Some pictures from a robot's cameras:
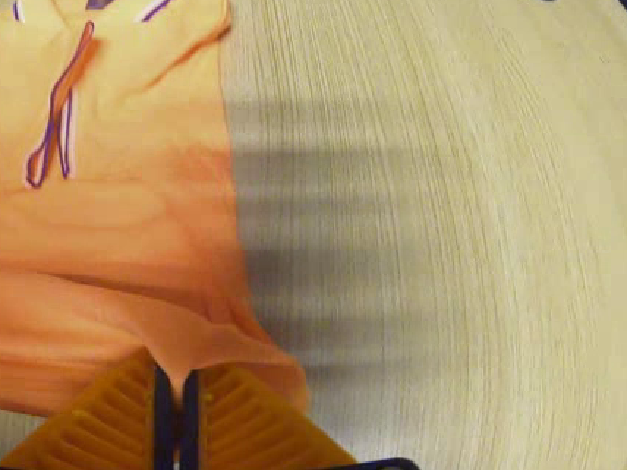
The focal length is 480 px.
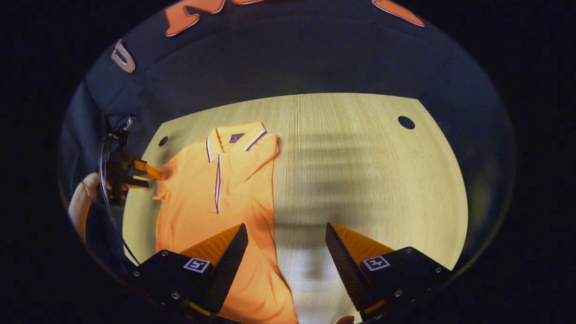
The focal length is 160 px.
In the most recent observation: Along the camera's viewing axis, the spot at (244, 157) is three hundred thirty millimetres out.
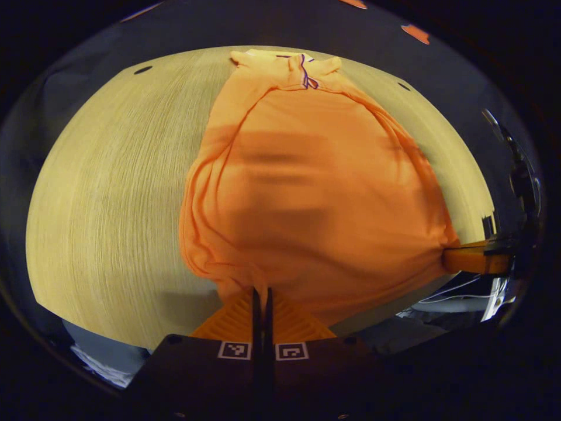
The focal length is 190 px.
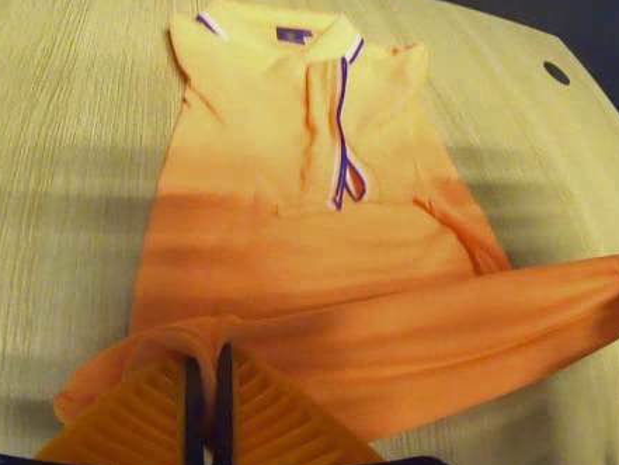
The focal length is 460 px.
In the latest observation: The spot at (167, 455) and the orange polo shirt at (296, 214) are two hundred forty-one millimetres apart.
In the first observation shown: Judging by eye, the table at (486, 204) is three hundred eleven millimetres from the camera.
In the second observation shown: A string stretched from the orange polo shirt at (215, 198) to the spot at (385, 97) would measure five hundred eighty-three millimetres.
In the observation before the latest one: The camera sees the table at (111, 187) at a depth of one hundred forty-nine millimetres.
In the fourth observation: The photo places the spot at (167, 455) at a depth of eighty-eight millimetres.
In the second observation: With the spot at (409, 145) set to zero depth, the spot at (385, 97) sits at one hundred six millimetres.
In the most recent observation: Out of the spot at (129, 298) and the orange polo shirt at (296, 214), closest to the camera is the spot at (129, 298).
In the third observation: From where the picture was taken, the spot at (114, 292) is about one hundred nineteen millimetres away.
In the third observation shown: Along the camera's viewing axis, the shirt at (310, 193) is one hundred eighty-four millimetres out.
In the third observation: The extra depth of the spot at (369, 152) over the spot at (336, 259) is forty-eight millimetres.
